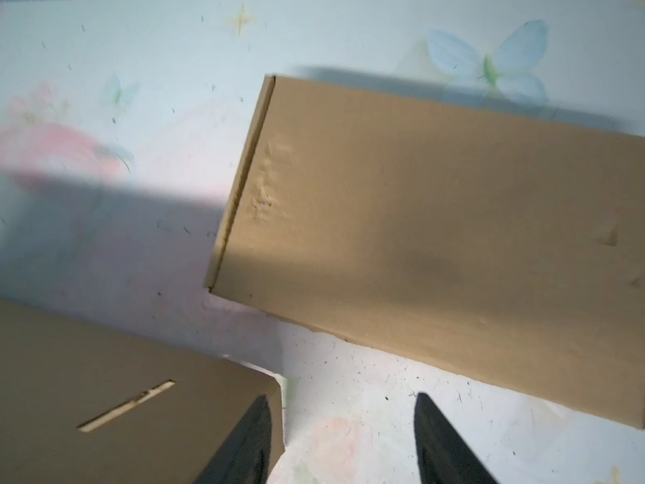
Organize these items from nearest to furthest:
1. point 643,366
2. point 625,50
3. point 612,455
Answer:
point 643,366, point 612,455, point 625,50

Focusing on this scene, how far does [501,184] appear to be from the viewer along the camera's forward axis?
171 millimetres

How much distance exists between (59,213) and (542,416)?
0.469 m

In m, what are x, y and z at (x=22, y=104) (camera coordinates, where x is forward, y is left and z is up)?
(0.334, 0.334, 0.144)

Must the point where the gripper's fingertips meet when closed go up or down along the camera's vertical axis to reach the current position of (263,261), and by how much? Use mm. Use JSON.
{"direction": "up", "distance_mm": 41}

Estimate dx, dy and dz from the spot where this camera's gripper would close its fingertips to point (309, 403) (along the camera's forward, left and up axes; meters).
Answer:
(0.126, 0.014, -0.069)

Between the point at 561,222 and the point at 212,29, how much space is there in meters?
0.362

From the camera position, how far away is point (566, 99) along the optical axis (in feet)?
0.745

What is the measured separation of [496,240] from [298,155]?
0.144m

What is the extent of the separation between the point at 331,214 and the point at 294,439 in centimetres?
17.0

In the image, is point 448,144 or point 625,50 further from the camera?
point 625,50

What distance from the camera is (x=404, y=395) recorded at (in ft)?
0.679

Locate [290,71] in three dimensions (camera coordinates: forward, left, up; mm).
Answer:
(281, 31, 159)

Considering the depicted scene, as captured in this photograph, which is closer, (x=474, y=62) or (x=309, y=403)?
(x=309, y=403)

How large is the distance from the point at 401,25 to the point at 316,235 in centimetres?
22.4

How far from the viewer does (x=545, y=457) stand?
183 mm

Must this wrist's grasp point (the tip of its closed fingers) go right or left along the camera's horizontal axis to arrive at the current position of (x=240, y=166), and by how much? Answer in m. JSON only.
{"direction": "left", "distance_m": 0.064}

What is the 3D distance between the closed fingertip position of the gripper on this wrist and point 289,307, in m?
0.096

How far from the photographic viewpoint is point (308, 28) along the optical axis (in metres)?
0.287

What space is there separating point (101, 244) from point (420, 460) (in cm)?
32.4

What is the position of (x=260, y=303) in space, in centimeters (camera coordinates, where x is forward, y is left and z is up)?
(18.8, 4.1, -4.0)

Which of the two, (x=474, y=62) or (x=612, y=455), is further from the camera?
(x=474, y=62)

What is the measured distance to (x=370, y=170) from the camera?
0.190 meters

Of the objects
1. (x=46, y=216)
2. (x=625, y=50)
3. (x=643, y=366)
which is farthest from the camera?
(x=46, y=216)

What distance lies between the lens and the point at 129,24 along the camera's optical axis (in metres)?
0.328

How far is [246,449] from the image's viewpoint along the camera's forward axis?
0.232 feet

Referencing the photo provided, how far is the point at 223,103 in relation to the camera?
0.943 ft
